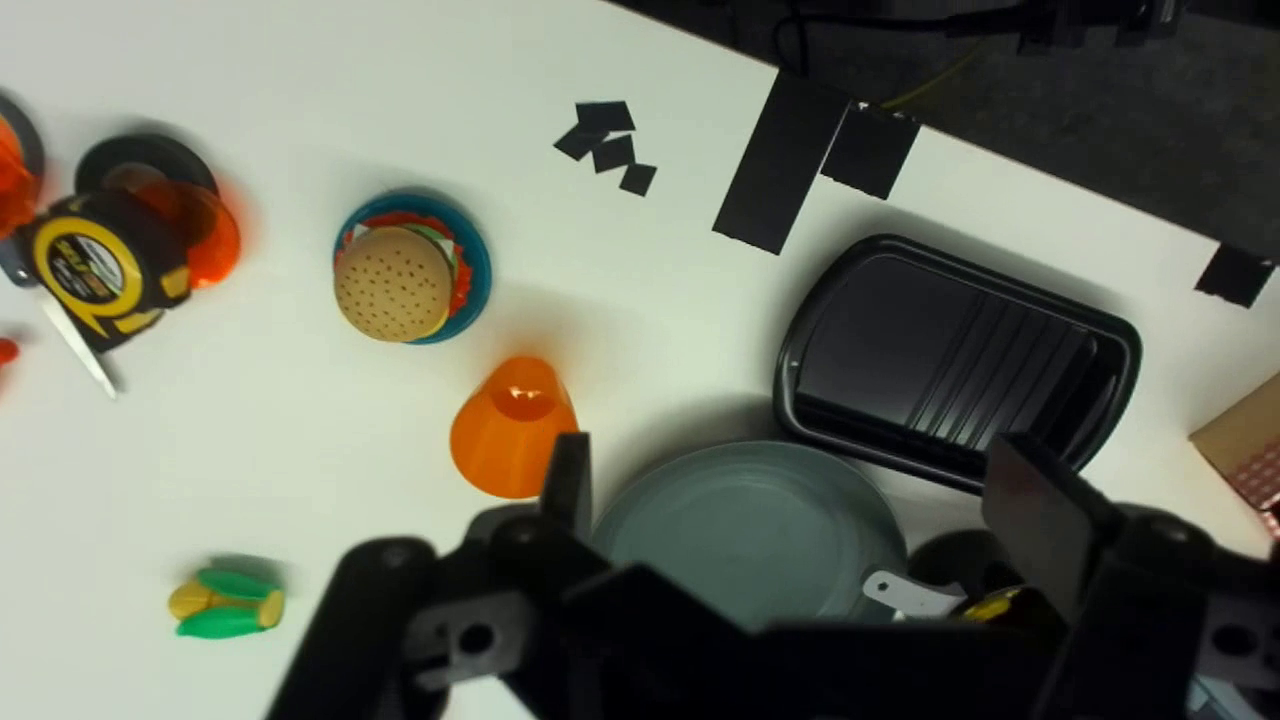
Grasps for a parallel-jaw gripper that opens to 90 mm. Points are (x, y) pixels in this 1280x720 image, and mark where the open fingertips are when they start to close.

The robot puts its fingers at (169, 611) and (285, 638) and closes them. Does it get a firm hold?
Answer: No

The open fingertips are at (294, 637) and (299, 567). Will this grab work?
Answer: No

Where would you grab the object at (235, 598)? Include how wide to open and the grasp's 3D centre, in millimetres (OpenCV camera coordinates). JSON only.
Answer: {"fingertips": [[173, 581], [291, 609]], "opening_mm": 86, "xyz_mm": [-312, 179, 559]}

